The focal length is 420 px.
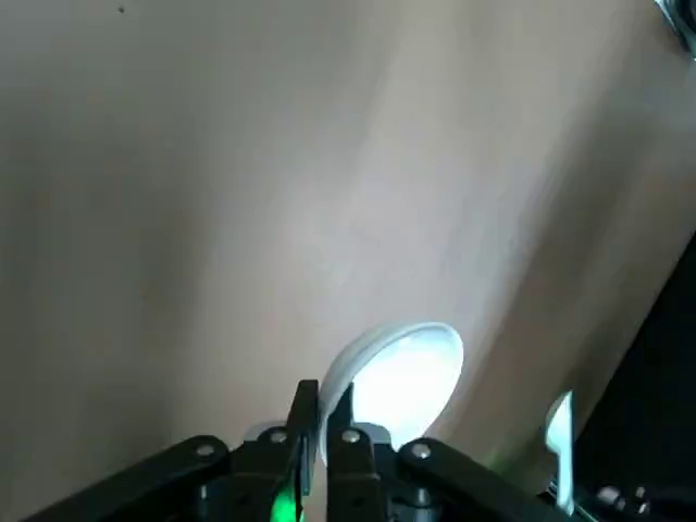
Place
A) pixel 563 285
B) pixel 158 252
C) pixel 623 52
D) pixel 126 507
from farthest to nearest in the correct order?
pixel 563 285, pixel 623 52, pixel 158 252, pixel 126 507

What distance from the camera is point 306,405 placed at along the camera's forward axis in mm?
131

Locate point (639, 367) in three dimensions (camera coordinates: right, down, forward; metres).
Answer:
(0.878, 0.303, 1.265)

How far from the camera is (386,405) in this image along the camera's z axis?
0.628 feet

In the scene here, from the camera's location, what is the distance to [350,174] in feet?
1.465

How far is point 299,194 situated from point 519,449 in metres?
0.987

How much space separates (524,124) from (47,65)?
0.534 meters

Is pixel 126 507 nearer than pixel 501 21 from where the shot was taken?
Yes

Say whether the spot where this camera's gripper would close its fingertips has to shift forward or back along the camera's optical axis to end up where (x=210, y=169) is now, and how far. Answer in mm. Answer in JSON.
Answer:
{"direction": "forward", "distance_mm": 206}

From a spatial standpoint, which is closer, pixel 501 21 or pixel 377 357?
pixel 377 357

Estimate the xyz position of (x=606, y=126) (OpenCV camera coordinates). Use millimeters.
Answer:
(425, -233, 694)

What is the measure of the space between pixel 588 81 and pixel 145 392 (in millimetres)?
711

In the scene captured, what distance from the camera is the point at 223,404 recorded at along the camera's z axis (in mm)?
475

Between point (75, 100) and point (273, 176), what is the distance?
0.535 ft

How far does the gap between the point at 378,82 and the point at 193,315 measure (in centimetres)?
29.6

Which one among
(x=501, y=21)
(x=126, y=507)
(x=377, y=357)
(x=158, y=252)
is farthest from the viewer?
(x=501, y=21)

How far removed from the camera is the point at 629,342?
1.245 meters

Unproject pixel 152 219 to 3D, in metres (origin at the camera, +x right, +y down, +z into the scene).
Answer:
(-0.165, -0.040, 0.352)

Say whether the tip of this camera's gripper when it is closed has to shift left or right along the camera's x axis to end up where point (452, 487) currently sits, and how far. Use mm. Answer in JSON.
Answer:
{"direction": "right", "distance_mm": 30}

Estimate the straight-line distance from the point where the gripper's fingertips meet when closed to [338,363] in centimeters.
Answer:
1.8

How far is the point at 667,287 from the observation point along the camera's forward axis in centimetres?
123.6

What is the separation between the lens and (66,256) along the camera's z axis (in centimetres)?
32.7

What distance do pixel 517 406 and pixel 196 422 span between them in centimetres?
75.5

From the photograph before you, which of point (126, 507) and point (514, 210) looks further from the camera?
point (514, 210)

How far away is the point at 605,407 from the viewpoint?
1.323 meters

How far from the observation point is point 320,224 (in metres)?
0.451

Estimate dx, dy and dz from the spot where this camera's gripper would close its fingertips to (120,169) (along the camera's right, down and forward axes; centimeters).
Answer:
(-16.9, -12.6, 16.8)
